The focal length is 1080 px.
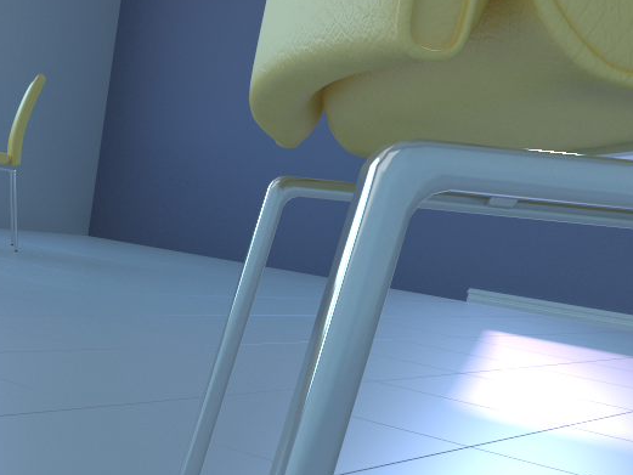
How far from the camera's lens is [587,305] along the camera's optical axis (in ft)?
14.9

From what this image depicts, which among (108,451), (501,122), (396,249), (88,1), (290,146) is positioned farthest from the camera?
(88,1)

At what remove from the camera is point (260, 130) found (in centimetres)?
562

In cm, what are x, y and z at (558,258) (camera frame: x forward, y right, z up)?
(462, 104, -9)

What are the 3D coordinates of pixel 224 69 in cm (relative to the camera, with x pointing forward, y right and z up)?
(580, -50, 90)

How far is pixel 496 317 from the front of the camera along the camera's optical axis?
4.12 meters

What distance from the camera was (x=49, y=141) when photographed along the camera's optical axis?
601 centimetres

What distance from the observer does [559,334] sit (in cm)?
371

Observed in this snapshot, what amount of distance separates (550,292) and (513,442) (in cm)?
311

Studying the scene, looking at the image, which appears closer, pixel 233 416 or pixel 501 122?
pixel 501 122

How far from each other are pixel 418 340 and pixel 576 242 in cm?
190

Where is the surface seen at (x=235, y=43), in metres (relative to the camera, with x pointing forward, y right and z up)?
(5.77, -0.44, 1.04)

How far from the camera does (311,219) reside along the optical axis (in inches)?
212

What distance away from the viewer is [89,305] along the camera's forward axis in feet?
8.84

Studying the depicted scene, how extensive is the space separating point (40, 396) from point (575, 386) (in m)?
1.28

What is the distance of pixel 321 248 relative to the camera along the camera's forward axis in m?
5.35

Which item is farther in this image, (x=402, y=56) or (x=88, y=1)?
(x=88, y=1)

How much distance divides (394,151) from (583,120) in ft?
0.30

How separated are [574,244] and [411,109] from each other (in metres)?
4.39

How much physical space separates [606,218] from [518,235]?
4234 mm

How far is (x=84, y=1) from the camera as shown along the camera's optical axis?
6.08 m

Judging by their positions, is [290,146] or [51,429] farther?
[51,429]

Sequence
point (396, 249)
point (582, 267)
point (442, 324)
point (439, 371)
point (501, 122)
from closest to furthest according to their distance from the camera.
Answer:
point (396, 249) < point (501, 122) < point (439, 371) < point (442, 324) < point (582, 267)
